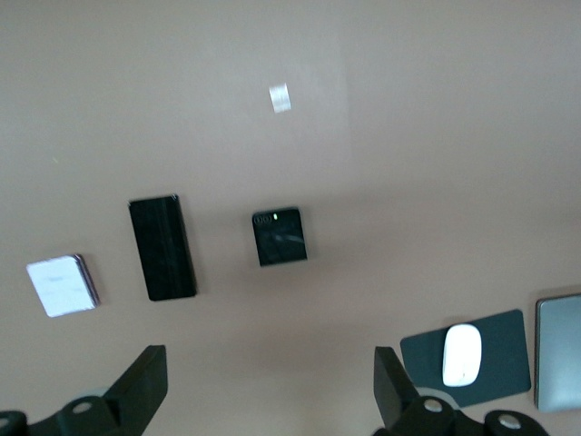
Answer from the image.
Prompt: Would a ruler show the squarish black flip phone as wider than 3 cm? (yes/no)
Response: yes

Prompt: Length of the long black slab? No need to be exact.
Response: 16 cm

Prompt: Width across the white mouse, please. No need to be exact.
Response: 6 cm

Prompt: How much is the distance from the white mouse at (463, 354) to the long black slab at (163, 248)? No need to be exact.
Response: 50 cm

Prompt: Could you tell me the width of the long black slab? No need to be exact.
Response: 7 cm

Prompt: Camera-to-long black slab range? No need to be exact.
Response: 52 cm

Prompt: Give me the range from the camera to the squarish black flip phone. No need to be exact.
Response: 53 cm

